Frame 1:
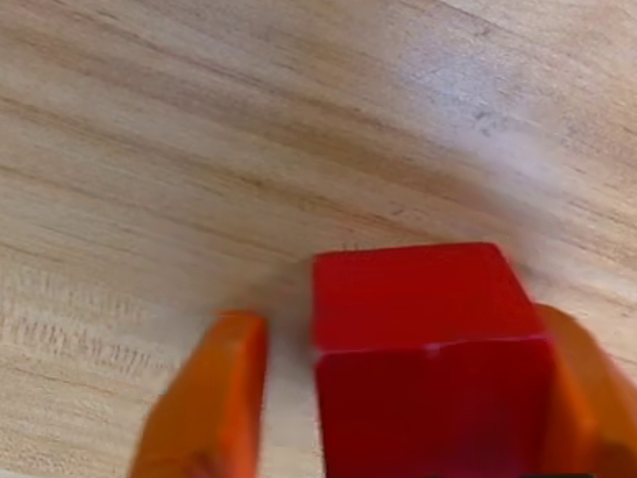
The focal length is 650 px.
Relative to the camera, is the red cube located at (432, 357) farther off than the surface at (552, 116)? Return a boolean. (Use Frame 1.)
false
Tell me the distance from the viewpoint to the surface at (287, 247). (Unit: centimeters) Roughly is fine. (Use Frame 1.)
Seen from the camera, the surface at (287, 247) lies at a depth of 14 cm.
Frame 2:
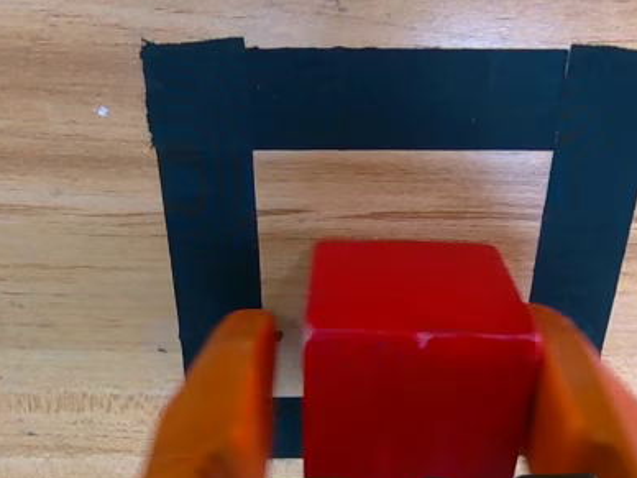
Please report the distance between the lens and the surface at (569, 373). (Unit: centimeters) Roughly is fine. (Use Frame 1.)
In camera coordinates, the surface at (569, 373) has a depth of 11 cm.
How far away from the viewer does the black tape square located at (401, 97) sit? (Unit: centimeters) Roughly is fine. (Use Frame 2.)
The z-distance from the camera to the black tape square located at (401, 97) is 13 cm.
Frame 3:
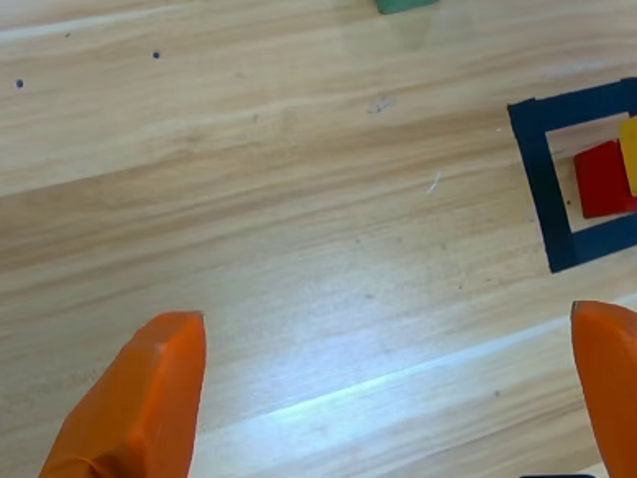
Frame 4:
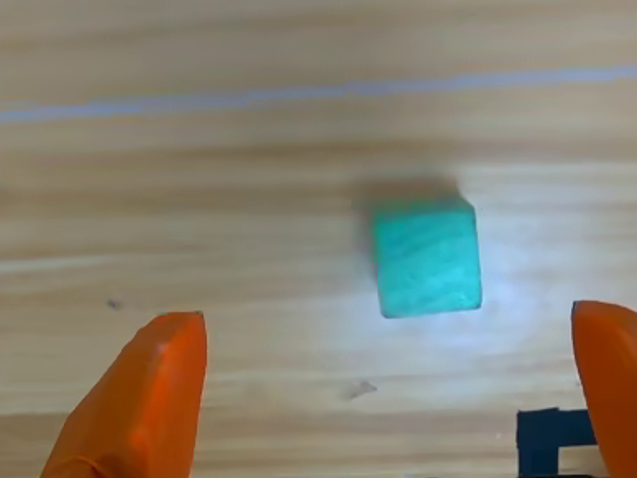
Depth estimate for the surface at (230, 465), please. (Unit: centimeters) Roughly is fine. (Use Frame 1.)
The camera depth at the surface at (230, 465) is 10 cm.
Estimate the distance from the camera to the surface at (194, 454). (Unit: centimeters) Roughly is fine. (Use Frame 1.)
The z-distance from the camera to the surface at (194, 454) is 10 cm.
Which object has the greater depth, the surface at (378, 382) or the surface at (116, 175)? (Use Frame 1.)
Between the surface at (378, 382) and the surface at (116, 175), the one lying at greater depth is the surface at (116, 175).
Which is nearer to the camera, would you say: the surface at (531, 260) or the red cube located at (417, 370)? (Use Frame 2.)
In the comparison between the surface at (531, 260) and the red cube located at (417, 370), the closer to the camera is the red cube located at (417, 370).
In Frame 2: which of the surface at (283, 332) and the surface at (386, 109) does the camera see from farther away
Comparing how far the surface at (283, 332) and the surface at (386, 109) are from the camera, the farther is the surface at (283, 332).
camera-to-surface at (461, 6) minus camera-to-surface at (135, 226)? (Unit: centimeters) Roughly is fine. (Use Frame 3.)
Depth-wise, the surface at (461, 6) exceeds the surface at (135, 226) by 5 cm.
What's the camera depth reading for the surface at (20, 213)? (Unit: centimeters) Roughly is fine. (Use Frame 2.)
The distance from the camera to the surface at (20, 213) is 14 cm.
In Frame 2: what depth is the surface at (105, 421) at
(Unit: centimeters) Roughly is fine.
The camera is separated from the surface at (105, 421) by 16 cm.
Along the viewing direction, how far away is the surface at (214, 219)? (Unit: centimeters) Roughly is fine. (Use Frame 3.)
The camera depth at the surface at (214, 219) is 34 cm.
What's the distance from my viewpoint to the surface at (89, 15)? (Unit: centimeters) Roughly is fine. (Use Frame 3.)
The camera depth at the surface at (89, 15) is 34 cm.
